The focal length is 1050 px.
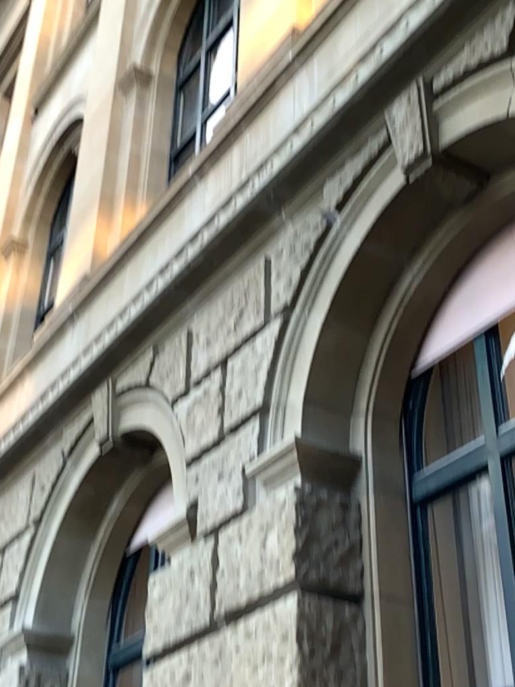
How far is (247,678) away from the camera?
15.5 ft

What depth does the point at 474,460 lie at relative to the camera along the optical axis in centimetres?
477

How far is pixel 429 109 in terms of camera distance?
4913 millimetres

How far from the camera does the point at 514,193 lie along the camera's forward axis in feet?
15.6

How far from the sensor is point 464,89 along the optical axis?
15.3 feet

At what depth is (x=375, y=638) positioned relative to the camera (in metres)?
4.61

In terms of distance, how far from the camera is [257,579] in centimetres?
498

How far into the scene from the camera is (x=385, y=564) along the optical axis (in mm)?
4789
